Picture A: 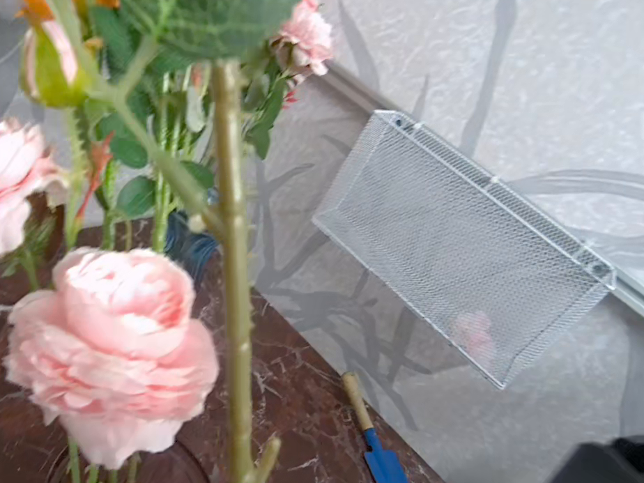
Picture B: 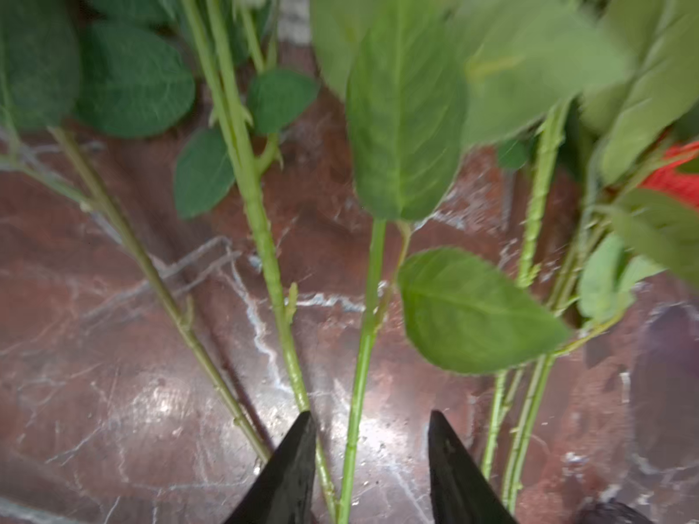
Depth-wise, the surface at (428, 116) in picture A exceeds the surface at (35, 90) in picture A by 0.59 m.
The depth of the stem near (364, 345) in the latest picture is 0.14 m.
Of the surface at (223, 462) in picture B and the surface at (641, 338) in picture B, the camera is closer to the surface at (223, 462) in picture B.
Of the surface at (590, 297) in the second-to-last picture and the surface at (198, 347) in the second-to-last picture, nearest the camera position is the surface at (198, 347) in the second-to-last picture.
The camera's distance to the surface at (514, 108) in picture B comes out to 0.07 m.
